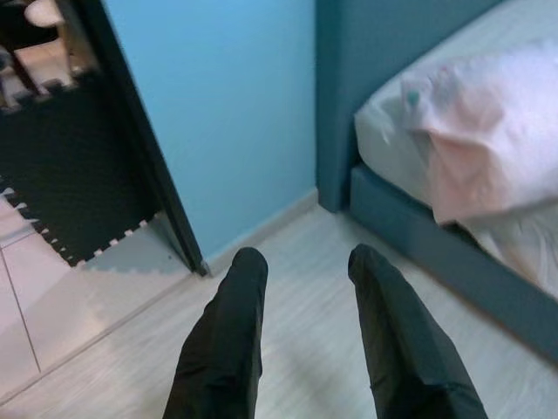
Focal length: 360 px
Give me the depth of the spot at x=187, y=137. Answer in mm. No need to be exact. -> Looks like 717mm.
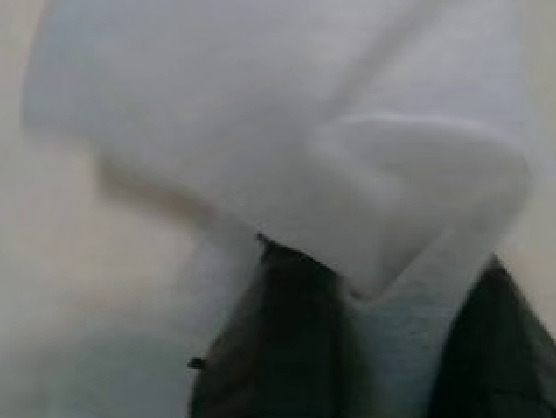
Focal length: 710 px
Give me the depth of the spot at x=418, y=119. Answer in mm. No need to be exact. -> Looks like 81mm.
